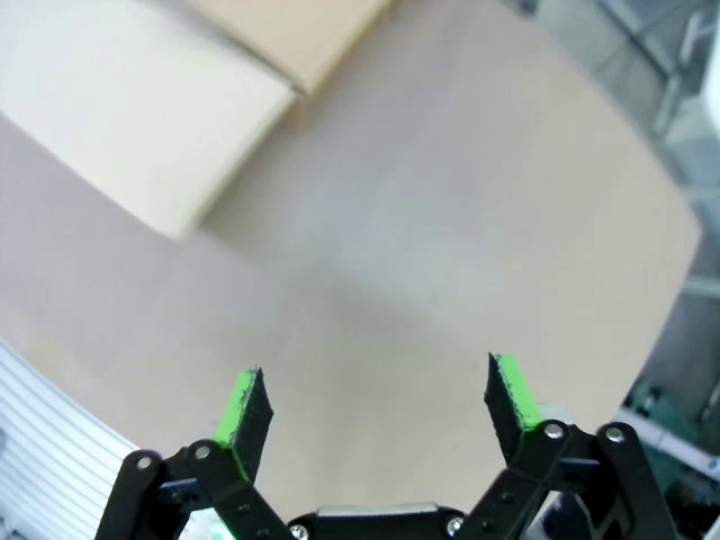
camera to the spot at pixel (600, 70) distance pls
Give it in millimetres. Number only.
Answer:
1271
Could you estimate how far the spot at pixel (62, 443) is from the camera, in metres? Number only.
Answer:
0.349
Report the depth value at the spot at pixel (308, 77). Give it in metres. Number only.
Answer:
0.228
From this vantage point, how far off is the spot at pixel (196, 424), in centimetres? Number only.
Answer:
35.5
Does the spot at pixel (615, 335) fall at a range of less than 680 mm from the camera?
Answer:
yes
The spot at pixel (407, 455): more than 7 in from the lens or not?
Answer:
yes
